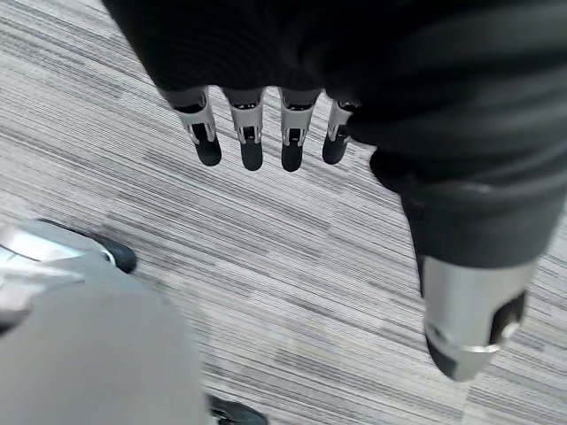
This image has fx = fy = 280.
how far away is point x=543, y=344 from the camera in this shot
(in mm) The depth is 727 millimeters.
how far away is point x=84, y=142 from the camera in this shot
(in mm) Approximately 556 millimeters.
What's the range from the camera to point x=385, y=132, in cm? Estimated at 5 centimeters.
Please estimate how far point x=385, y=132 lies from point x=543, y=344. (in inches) Around 39 inches, point to point.
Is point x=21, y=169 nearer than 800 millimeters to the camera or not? yes
